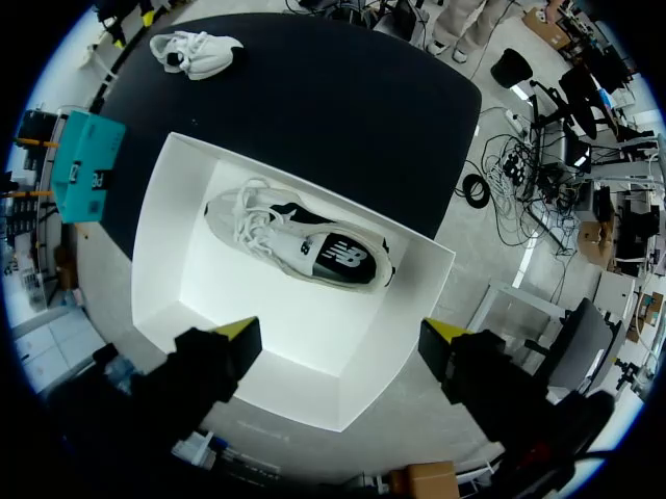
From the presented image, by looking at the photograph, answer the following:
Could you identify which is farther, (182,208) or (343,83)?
(343,83)

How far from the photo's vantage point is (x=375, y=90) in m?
0.317

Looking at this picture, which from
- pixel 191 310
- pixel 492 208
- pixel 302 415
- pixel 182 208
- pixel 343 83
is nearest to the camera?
pixel 302 415

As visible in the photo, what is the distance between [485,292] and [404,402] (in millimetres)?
972

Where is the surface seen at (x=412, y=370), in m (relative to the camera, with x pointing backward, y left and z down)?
(-1.208, -0.493, 0.825)

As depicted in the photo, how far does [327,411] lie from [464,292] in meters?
1.163

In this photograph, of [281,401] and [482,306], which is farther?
[482,306]

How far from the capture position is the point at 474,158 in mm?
1044

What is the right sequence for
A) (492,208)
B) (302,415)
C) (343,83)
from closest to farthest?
(302,415)
(343,83)
(492,208)

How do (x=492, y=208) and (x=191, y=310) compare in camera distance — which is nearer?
(x=191, y=310)

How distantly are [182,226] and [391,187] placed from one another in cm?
36.0

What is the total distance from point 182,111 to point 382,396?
174.6 centimetres

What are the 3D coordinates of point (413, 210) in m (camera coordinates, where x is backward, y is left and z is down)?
(-0.341, -0.125, -0.057)

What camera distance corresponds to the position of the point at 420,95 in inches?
12.43

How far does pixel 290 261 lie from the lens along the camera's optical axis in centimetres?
24.8

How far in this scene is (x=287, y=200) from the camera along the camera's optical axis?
30.6 cm

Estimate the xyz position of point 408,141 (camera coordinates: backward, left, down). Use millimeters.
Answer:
(-328, -120, -174)

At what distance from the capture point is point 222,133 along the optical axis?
328mm

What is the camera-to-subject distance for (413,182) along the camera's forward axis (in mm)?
336

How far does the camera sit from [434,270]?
0.783 ft

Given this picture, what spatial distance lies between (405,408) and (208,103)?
194.1 cm

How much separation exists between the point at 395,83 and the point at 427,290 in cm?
35.9

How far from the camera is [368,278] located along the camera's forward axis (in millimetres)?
292
